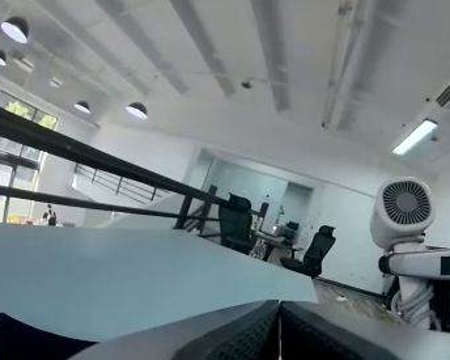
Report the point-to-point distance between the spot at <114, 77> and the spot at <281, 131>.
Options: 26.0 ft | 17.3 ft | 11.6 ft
17.3 ft
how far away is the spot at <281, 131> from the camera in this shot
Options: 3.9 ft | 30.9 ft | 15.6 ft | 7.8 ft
15.6 ft
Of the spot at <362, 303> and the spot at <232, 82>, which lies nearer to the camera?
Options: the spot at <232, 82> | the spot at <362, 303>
the spot at <362, 303>
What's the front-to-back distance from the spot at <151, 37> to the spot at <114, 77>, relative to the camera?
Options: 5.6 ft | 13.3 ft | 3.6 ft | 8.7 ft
5.6 ft
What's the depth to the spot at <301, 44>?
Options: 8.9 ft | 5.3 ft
8.9 ft
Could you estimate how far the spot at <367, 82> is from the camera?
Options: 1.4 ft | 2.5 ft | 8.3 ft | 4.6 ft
8.3 ft
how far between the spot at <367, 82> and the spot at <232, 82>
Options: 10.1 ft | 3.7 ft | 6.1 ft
10.1 ft
